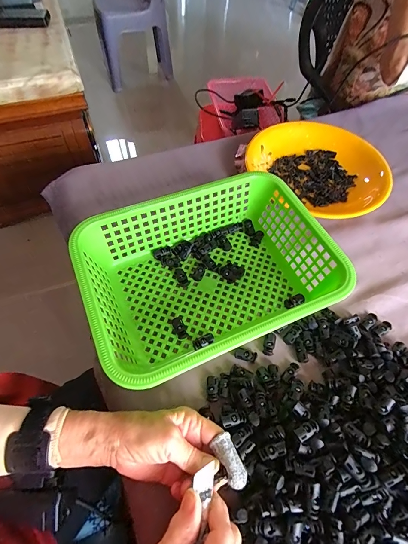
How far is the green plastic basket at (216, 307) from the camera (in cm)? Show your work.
Opposite edges: (98, 359), (342, 249)
Real size ≈ 34.0 cm
Size in pixels = √((342 − 98)² + (359 − 249)²) = 268 px
Focal length ≈ 300 px
Distance = focal length × real size / size in pixels = 300 × 34.0 / 268 = 38.1 cm
